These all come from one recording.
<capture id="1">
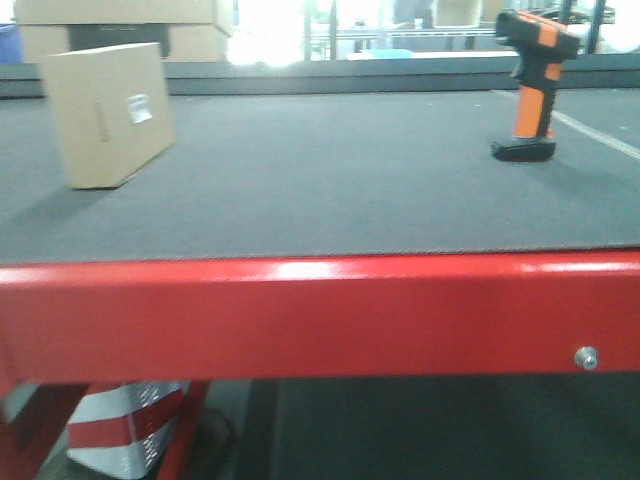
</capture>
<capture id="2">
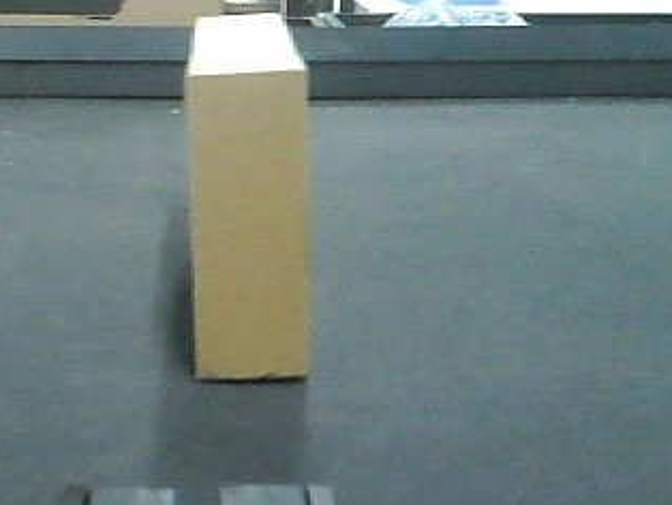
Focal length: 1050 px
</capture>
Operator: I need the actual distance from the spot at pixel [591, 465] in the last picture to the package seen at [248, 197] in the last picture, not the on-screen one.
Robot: 179 mm.
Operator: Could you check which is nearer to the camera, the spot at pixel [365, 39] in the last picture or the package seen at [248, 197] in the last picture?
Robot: The package seen at [248, 197] in the last picture.
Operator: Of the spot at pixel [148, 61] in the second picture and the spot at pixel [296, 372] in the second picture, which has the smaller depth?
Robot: The spot at pixel [296, 372] in the second picture.
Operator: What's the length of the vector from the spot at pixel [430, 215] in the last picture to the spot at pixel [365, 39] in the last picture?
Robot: 394 mm.
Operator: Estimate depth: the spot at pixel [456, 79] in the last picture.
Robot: 1160 mm.
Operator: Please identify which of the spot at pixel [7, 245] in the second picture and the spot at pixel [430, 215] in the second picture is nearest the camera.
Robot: The spot at pixel [7, 245] in the second picture.
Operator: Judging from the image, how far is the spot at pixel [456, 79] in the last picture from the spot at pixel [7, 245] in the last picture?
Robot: 620 mm.
